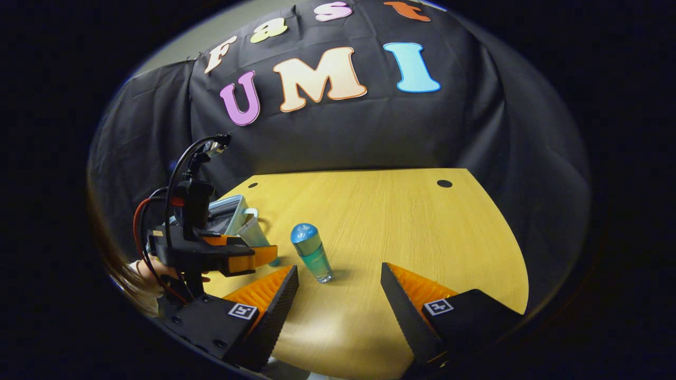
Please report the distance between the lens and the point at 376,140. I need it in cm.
62.6 cm
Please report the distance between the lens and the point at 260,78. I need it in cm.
53.7 cm
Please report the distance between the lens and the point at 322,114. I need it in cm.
60.5 cm
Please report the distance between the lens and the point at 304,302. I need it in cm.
24.3 cm
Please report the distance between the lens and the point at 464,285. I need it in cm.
19.7 cm
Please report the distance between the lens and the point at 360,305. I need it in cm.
22.6 cm
